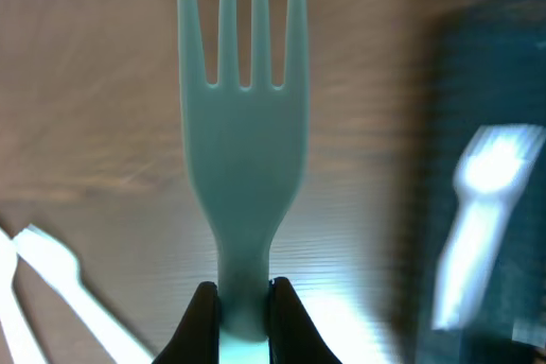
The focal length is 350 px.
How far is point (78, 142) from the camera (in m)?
0.266
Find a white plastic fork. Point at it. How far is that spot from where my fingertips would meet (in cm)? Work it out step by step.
Where the fingertips would meet: pixel (255, 295), depth ≈ 9.5 cm
White plastic fork: pixel (502, 152), depth ≈ 25.2 cm
Ahead = object depth - fingertip depth = 25.2 - 9.5 = 15.7 cm
Right of the fingertips ≈ 18.1 cm
Down from the fingertips ≈ -4.9 cm
Straight-line distance = √(ahead² + right² + down²) = √(15.7² + 18.1² + (-4.9)²) = 24.5 cm
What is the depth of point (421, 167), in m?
0.257
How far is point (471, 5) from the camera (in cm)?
24.2
